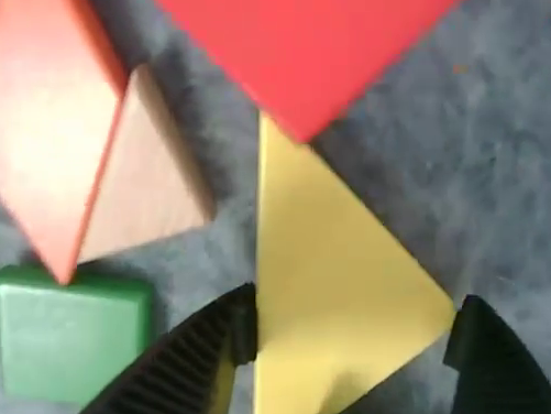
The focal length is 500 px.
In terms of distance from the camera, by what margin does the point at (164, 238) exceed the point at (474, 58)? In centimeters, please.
2.3cm
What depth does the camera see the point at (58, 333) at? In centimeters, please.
12.0cm
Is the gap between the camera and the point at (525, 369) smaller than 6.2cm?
no
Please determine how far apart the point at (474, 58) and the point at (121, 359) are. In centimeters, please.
10.4cm
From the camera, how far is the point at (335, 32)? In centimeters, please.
8.4cm
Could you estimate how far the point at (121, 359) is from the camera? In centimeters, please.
12.3cm
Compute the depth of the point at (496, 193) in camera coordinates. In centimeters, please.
10.8cm
